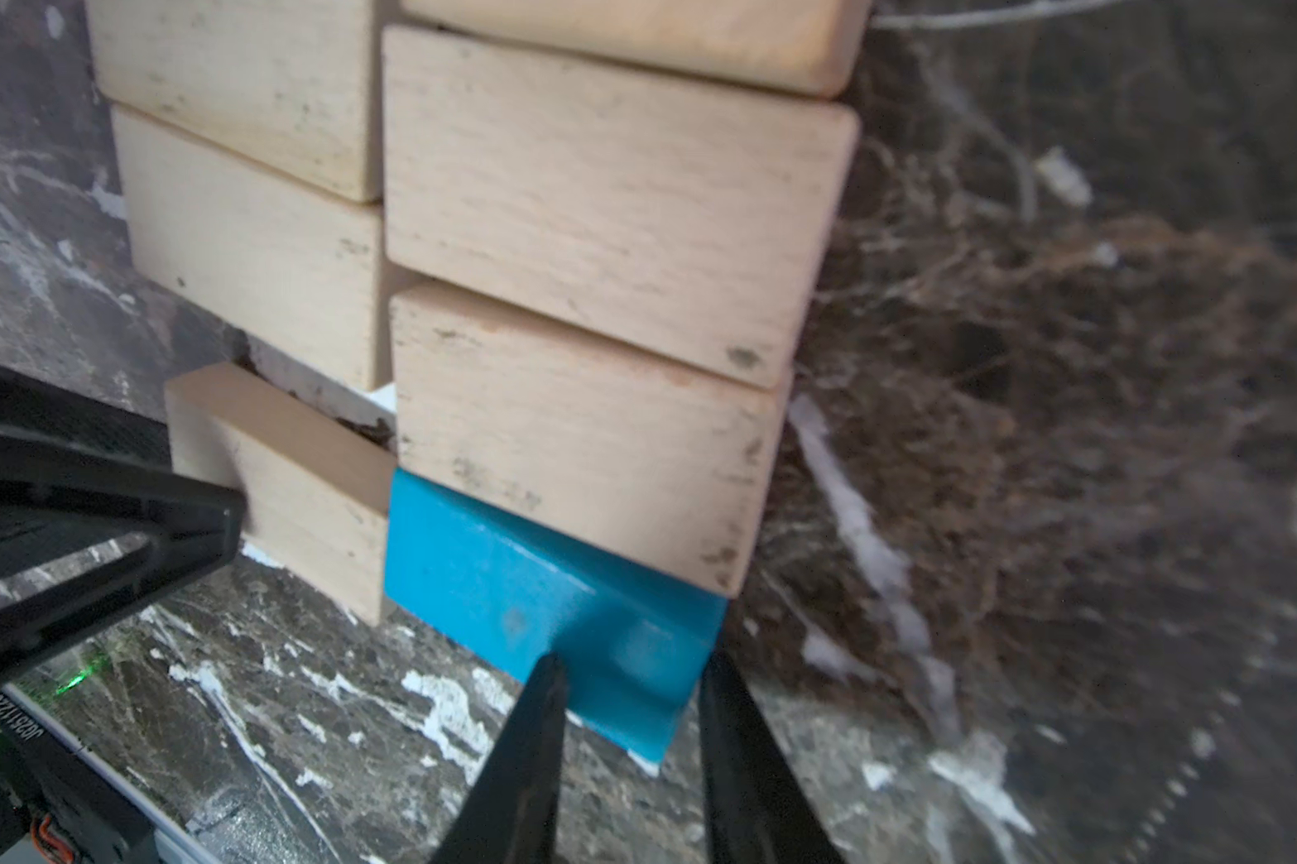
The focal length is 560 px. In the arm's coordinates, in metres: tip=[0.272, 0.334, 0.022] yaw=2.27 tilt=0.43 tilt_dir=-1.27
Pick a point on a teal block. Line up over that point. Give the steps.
Teal block: at (526, 585)
Where the gripper would land: (632, 687)
Offset right in the image ≈ -0.016 m
Offset up in the image ≈ 0.018 m
Image right, in the arm's axes = (cos(yaw), sin(yaw)) = (cos(2.27), sin(2.27)) = (-0.644, 0.765)
Image up, in the arm's axes = (-sin(yaw), cos(yaw)) = (-0.765, -0.644)
Move = offset right · image right + offset up · image up = -0.016 · (-0.644, 0.765) + 0.018 · (-0.765, -0.644) = (-0.003, -0.024) m
New position = tip + move = (0.272, 0.334) + (-0.003, -0.024) = (0.269, 0.310) m
Distance to move = √((-0.003)² + (-0.024)²) = 0.024 m
Lined up before moving (within 0.02 m)? 0.024 ≥ 0.02, so no
